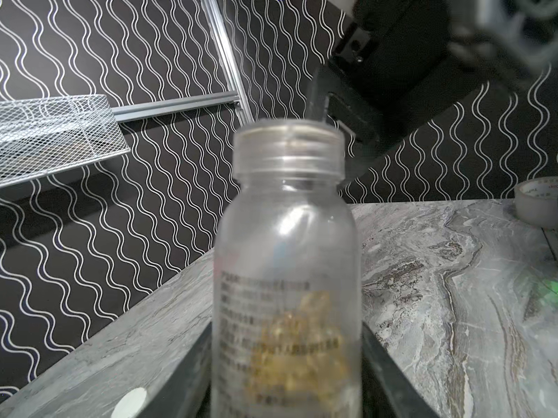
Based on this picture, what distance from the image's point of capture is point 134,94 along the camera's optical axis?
61.1cm

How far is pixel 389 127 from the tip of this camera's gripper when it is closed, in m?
0.122

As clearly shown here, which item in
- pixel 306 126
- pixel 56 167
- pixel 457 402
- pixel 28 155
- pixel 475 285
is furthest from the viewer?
pixel 56 167

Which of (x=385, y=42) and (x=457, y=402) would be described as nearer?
(x=385, y=42)

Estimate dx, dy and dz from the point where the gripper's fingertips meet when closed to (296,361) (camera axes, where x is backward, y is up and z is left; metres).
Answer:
(0.035, 0.009, -0.001)

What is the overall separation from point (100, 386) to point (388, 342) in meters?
0.427

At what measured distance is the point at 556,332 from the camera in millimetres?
234

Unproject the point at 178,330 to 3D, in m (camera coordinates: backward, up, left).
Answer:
(-0.437, -0.201, 0.178)

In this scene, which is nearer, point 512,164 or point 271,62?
point 512,164

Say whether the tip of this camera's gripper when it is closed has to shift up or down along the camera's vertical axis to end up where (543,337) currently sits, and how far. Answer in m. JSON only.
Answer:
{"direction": "down", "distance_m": 0.078}

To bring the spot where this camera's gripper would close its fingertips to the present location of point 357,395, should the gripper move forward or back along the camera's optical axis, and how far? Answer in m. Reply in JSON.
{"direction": "back", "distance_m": 0.026}

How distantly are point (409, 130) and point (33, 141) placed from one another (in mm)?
546

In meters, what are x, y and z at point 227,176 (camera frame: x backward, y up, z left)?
(-0.815, 0.108, 0.176)

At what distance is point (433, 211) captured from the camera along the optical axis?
499 mm

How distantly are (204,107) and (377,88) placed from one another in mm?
731

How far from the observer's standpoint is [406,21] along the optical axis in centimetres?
10.2

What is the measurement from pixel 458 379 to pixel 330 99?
0.920 ft

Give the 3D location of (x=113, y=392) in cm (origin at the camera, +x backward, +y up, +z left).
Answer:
(-36.3, -24.6, 23.7)

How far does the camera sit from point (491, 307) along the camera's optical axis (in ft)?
0.914

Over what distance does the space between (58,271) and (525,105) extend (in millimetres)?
968

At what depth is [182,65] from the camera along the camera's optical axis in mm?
706

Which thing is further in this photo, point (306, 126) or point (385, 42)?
point (385, 42)

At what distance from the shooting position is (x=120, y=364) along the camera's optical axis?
41.0cm

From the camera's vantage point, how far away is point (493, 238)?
0.372 m

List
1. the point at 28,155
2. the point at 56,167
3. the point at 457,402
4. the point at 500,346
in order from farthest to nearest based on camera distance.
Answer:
the point at 56,167 > the point at 28,155 > the point at 500,346 > the point at 457,402

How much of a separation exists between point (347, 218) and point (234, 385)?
5.4 centimetres

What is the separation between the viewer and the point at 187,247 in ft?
2.303
